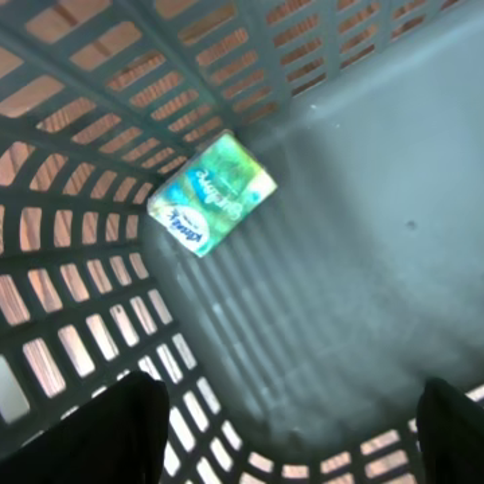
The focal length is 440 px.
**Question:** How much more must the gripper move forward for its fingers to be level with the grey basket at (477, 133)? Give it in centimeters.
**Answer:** 23 cm

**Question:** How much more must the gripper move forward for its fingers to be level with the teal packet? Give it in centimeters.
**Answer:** 20 cm

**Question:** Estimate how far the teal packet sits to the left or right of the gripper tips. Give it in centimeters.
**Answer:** 4 cm to the left

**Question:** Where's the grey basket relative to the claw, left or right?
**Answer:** right

